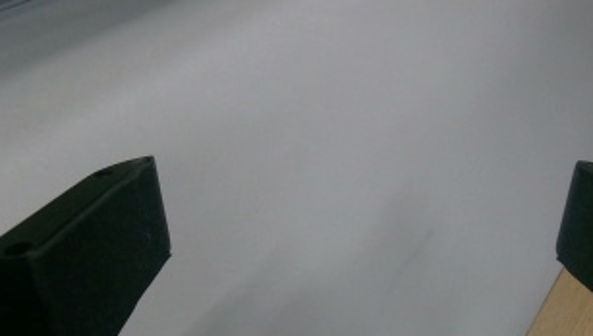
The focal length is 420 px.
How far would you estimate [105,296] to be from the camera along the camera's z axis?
75mm

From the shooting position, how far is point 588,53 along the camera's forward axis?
22.3 cm

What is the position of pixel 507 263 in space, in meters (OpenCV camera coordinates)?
(0.077, 0.035, 0.145)

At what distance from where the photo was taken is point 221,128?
0.570ft

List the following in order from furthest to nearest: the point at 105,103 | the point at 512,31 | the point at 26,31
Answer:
the point at 512,31 → the point at 26,31 → the point at 105,103

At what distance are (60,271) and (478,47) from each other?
0.708ft

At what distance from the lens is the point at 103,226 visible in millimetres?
75

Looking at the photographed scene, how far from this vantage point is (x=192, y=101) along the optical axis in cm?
18.1

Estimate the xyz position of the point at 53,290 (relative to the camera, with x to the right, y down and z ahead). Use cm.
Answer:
(-3.6, 1.8, 6.4)

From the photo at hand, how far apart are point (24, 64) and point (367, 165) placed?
0.150 metres

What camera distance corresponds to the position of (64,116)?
0.172m

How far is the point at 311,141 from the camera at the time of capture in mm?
172

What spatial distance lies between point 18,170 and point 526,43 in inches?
9.61

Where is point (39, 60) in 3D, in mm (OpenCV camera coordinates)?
(-108, -45, 189)

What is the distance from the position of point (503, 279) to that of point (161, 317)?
115 millimetres

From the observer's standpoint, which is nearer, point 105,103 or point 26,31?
point 105,103

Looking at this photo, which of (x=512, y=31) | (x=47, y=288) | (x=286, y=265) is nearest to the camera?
(x=47, y=288)

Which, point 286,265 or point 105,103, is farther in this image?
point 105,103

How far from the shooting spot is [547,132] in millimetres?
185

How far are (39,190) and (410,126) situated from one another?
0.144 m

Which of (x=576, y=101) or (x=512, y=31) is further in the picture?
(x=512, y=31)

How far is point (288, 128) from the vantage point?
0.576 ft

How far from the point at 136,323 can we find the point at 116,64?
0.376 ft
